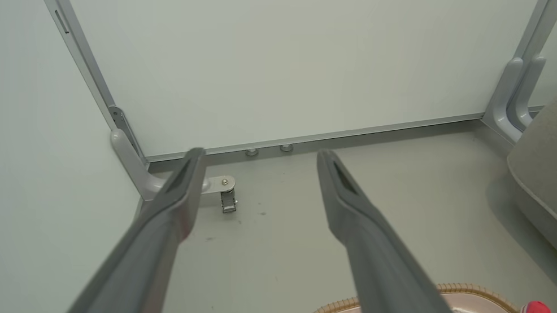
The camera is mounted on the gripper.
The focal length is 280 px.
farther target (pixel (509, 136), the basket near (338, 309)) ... Pixel (509, 136)
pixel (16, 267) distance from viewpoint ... 0.261 m
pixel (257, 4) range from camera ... 0.502 m
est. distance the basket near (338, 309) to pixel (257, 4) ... 0.516 m
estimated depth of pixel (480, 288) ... 0.378 m
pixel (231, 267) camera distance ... 0.567 m
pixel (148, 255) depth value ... 0.065 m
